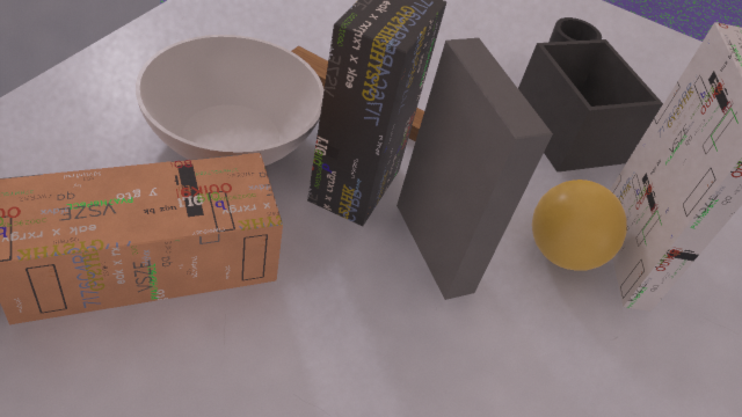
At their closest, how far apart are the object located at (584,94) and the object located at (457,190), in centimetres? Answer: 13.3 cm.
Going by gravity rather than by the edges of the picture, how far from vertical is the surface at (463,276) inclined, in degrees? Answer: 0°.
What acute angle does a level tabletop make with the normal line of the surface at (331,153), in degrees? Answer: 0°.
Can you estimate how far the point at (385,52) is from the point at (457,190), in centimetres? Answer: 9.8 cm.
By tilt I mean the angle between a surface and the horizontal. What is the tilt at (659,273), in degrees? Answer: 90°.
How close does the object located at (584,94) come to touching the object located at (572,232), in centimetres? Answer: 5.9 cm.
